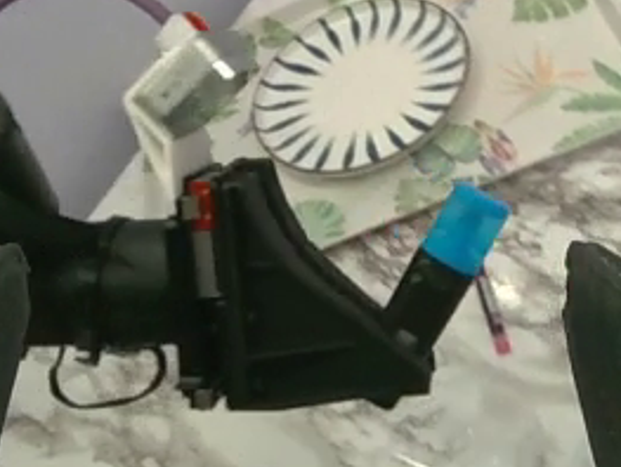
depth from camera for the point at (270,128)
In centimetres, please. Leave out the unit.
82.6
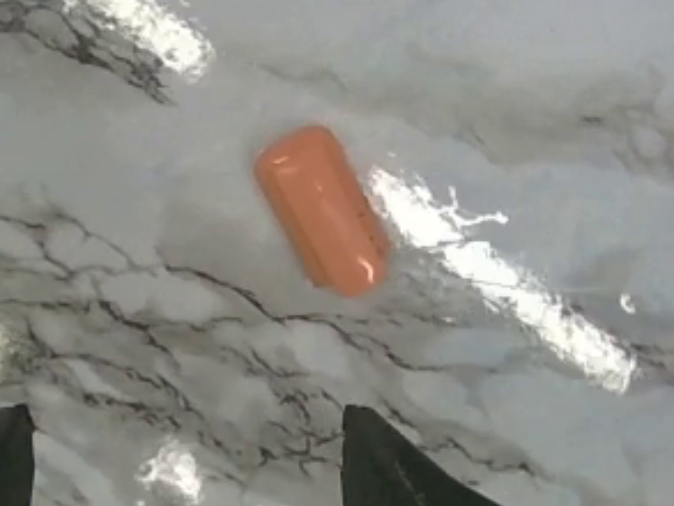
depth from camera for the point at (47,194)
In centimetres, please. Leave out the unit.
24.9
